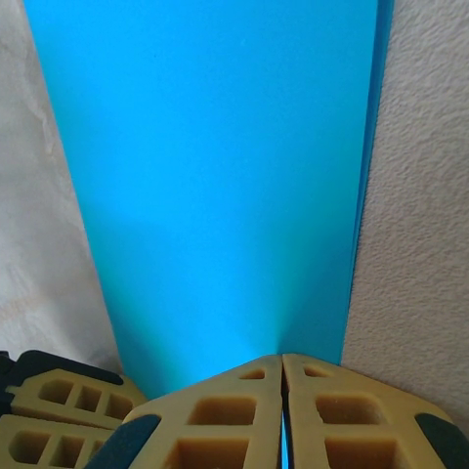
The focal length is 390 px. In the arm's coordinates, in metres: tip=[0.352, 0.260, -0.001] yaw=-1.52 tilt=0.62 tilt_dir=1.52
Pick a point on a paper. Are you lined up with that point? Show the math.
Paper: at (222, 176)
Where the gripper would land if lowered straight down: (290, 370)
Error right in the image ≈ -0.017 m
Error up in the image ≈ 0.047 m
Image right, in the arm's axes = (cos(yaw), sin(yaw)) = (cos(-1.52), sin(-1.52)) = (0.051, -0.999)
Image up, in the arm's axes = (-sin(yaw), cos(yaw)) = (0.999, 0.051)
Move = error right * image right + error up * image up = -0.017 * (0.051, -0.999) + 0.047 * (0.999, 0.051) = (0.046, 0.019) m
Goal = tip + move = (0.352, 0.260) + (0.046, 0.019) = (0.398, 0.279) m
Distance to move = sqrt(0.046^2 + 0.019^2) = 0.050 m
Lined up (within 0.02 m)? 0.050 >= 0.02, so no
